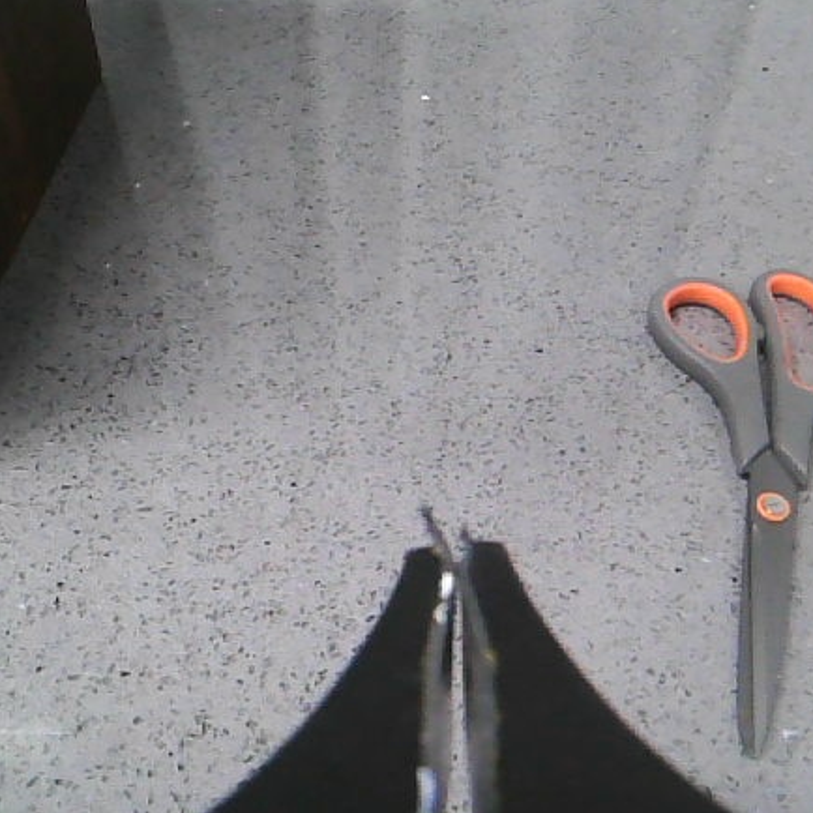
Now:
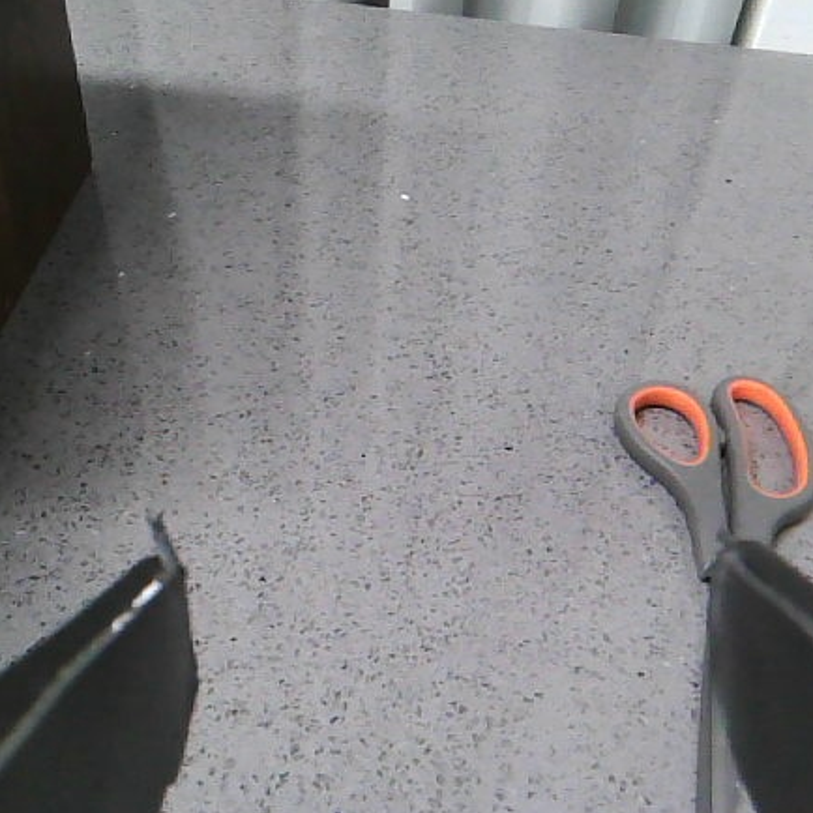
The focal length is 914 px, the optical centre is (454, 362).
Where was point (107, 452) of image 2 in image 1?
[132, 363]
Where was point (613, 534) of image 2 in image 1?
[648, 433]
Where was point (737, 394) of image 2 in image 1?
[776, 289]
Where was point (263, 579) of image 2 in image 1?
[294, 485]
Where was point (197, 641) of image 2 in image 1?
[231, 546]
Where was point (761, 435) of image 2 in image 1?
[801, 330]
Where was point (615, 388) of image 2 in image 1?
[648, 287]
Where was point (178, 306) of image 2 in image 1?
[197, 216]
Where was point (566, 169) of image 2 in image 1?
[593, 63]
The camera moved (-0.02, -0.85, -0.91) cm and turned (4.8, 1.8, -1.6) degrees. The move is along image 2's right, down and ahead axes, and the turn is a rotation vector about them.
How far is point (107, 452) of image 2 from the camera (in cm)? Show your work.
Match in image 1: (132, 363)
Lens distortion: small
Corrected for the turn = (132, 363) rotated by (-4.8, -1.8, 1.6) degrees = (97, 431)
Disparity in y = 431 - 452 = -21 px
Pixels from centre = 431 - 362 = 69 px
Depth = (focal length × move down - pixels from centre × move ahead) / disparity = (914 × (-0.85) - 69 × (-0.91)) / (-21) = (-776.9 - (-62.79)) / (-21) = -714.11 / (-21) = 34.0 cm
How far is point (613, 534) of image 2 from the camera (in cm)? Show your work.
Match in image 1: (648, 433)
Lens distortion: small
Corrected for the turn = (648, 433) rotated by (-4.8, -1.8, 1.6) degrees = (617, 515)
Disparity in y = 515 - 534 = -19 px
Pixels from centre = 515 - 362 = 153 px
Depth = (focal length × move down - pixels from centre × move ahead) / disparity = (914 × (-0.85) - 153 × (-0.91)) / (-19) = (-776.9 - (-139.23)) / (-19) = -637.67 / (-19) = 33.6 cm
